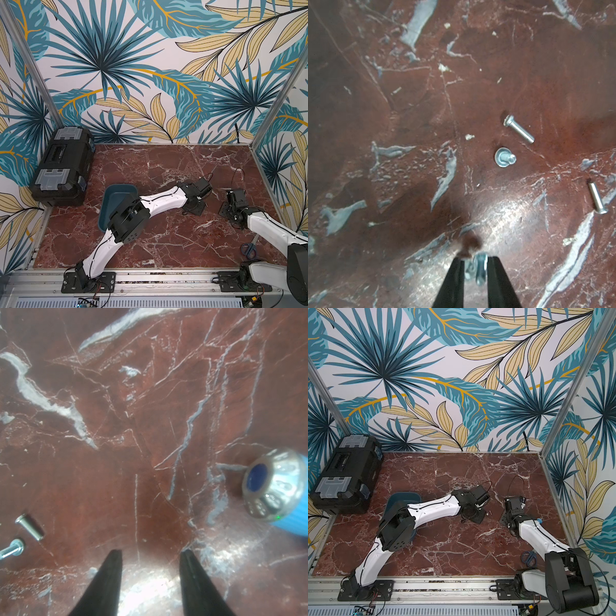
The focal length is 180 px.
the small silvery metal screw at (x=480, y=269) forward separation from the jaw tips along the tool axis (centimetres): 1.6
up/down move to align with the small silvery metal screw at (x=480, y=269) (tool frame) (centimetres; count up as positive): -2.7
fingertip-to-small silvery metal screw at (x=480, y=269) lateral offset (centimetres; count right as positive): 0.3
